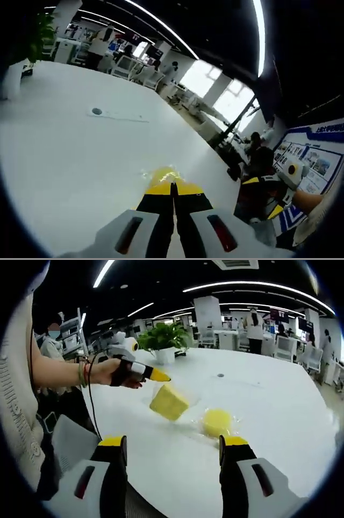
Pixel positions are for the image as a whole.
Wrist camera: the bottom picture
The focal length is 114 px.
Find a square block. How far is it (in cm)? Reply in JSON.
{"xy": [168, 402], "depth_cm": 29.4}
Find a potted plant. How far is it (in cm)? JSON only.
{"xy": [163, 340], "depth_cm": 73.3}
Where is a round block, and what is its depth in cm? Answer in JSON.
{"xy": [216, 421], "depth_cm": 27.8}
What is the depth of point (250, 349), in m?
2.26
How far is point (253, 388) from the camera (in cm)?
41.8
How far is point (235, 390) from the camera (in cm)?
43.4
